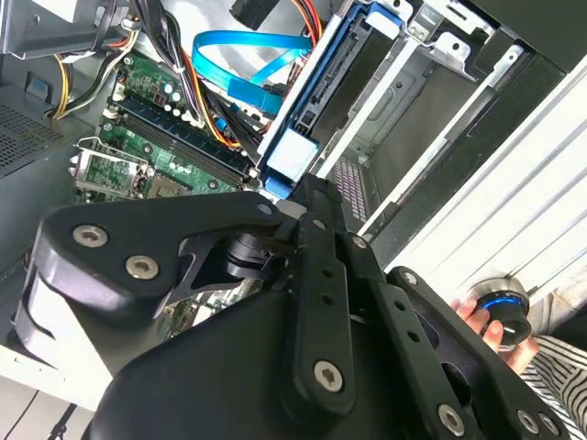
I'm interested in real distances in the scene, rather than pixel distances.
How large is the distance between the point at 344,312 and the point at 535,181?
38.1cm

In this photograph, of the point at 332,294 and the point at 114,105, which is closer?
the point at 332,294

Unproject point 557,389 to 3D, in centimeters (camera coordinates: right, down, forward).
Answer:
(49.4, 31.8, 67.0)

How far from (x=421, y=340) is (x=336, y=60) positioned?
0.15 m

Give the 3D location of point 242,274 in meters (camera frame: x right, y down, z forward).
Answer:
(-0.014, 0.017, 0.108)

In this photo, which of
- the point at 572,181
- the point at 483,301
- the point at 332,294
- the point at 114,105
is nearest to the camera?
the point at 332,294

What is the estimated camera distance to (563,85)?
0.33m

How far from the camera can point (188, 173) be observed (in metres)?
0.38

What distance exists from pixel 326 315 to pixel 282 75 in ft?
1.00

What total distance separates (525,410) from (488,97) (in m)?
0.15

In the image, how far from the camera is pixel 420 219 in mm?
209

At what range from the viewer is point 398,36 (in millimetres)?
180

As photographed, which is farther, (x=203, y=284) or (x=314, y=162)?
(x=314, y=162)

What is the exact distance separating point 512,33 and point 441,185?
76 millimetres

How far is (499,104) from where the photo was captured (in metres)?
0.17

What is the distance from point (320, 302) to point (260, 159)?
160 mm

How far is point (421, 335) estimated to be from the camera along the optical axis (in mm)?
86

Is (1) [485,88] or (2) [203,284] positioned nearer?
(2) [203,284]

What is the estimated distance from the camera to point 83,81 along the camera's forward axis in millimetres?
349

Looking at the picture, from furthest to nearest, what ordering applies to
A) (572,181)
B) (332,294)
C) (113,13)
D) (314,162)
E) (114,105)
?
1. (572,181)
2. (114,105)
3. (113,13)
4. (314,162)
5. (332,294)

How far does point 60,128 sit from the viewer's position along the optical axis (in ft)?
1.14

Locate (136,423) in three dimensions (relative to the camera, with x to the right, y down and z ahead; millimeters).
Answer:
(-22, 29, 50)

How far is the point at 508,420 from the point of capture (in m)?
0.08
